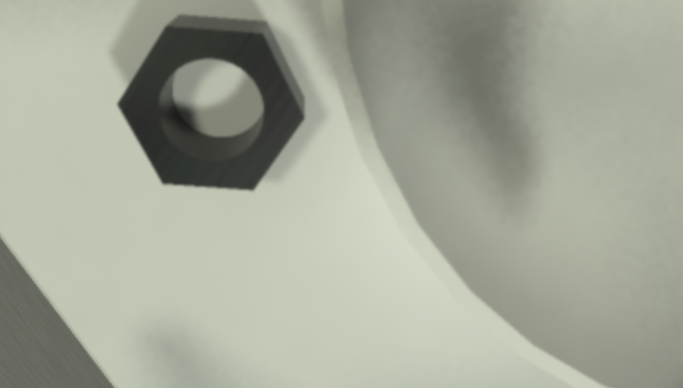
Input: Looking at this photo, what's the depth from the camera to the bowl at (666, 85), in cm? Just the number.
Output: 16.2
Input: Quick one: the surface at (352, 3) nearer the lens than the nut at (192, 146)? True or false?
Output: True.
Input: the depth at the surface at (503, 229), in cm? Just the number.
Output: 14.6
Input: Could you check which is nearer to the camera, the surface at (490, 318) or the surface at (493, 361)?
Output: surface at (490, 318)
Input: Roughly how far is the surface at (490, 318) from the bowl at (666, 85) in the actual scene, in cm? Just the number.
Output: 6.9
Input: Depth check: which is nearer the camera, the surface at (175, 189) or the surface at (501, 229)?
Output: surface at (501, 229)
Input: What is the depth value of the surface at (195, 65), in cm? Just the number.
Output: 16.0
